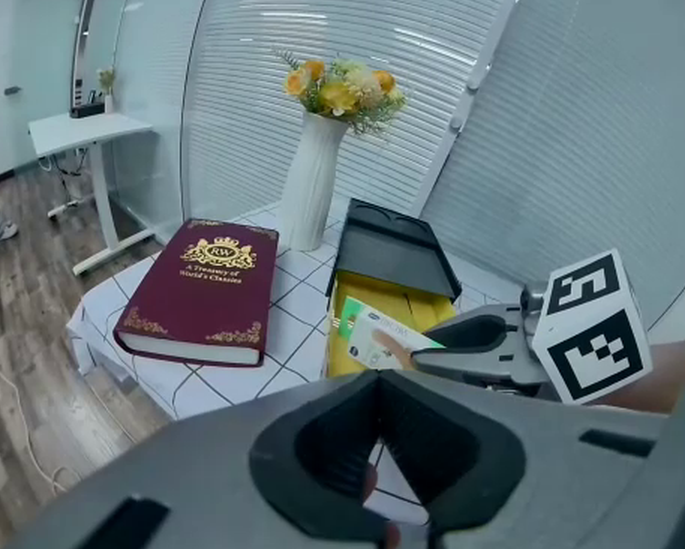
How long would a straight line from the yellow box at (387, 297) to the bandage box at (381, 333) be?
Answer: about 6.0 inches
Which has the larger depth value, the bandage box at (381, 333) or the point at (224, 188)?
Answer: the point at (224, 188)
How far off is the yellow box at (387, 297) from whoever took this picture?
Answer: about 15.0 inches
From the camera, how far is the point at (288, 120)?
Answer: about 25.6 inches
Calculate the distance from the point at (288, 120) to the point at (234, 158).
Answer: about 12.0 inches
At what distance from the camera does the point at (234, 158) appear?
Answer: about 32.1 inches
